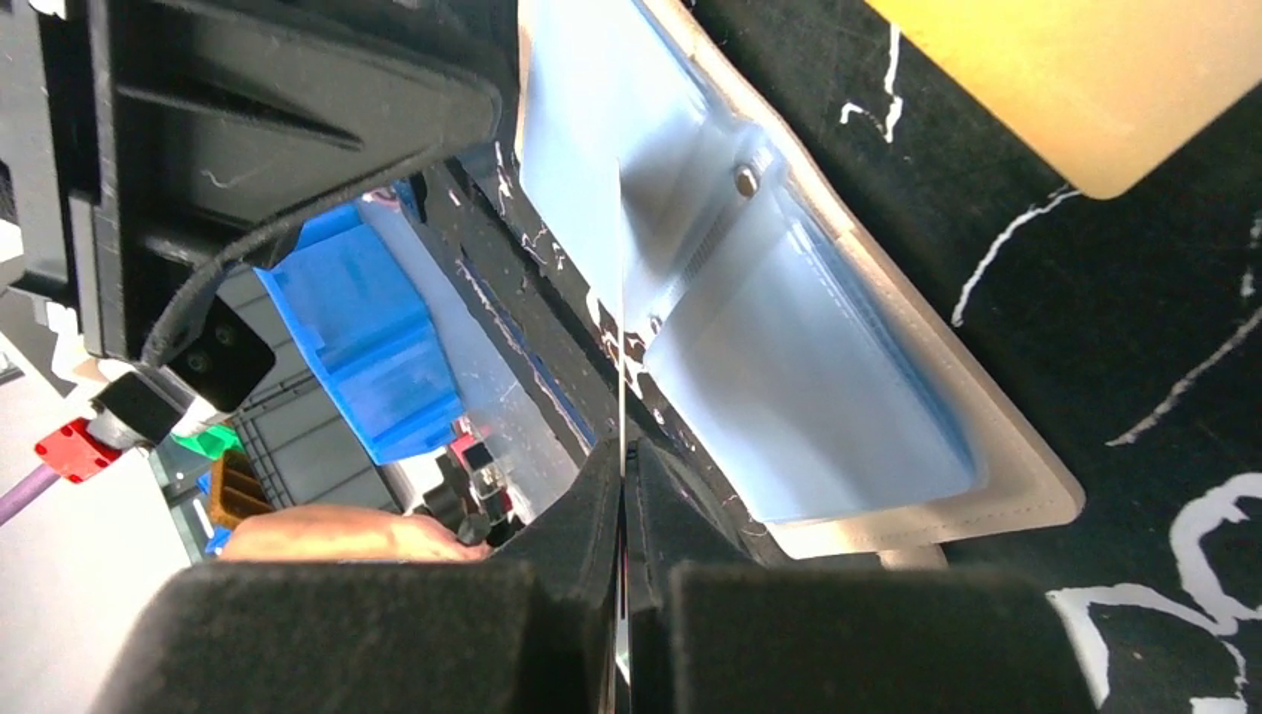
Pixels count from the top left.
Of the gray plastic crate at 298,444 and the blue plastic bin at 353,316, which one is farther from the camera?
The gray plastic crate.
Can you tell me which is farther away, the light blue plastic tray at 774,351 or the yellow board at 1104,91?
The light blue plastic tray.
